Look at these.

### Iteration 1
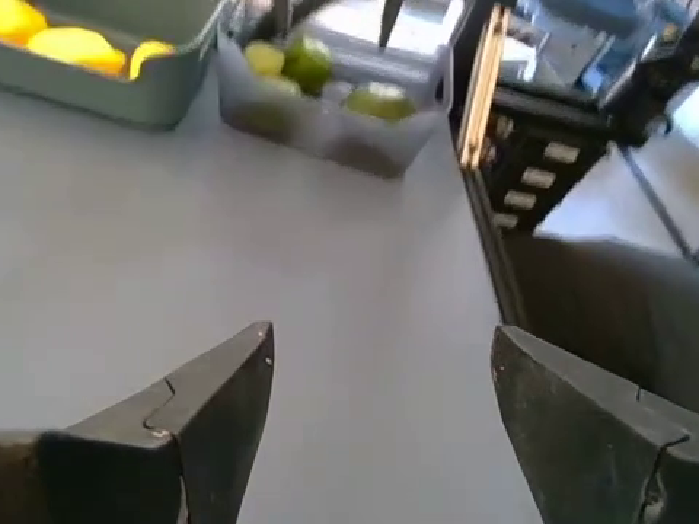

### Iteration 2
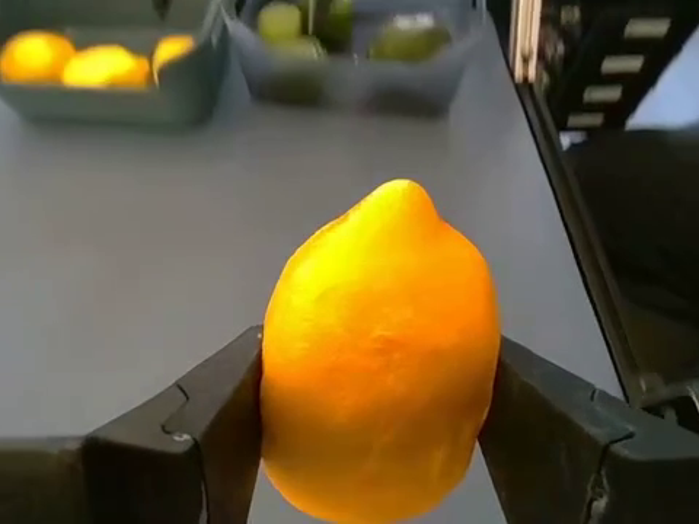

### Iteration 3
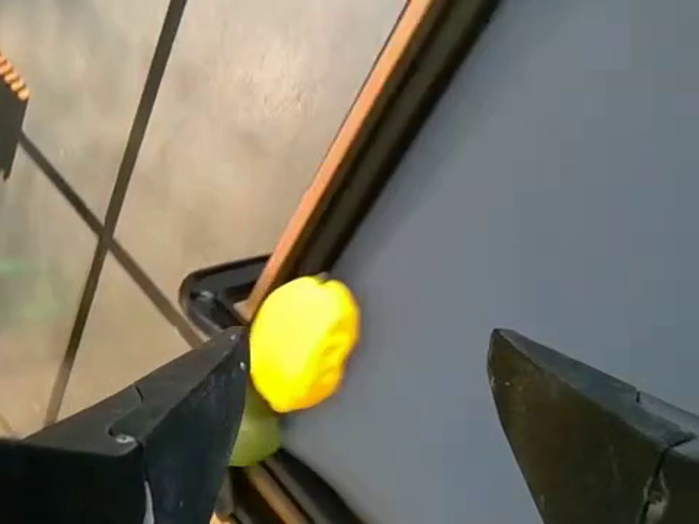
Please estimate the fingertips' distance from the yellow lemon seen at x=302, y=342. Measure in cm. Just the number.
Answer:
10.7
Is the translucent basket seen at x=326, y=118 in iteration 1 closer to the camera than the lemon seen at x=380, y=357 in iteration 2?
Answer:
No
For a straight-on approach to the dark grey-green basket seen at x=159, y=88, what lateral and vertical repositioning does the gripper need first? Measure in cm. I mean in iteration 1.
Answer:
left 13.7 / up 6.2
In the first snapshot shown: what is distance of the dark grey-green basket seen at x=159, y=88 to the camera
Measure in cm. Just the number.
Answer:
34.5
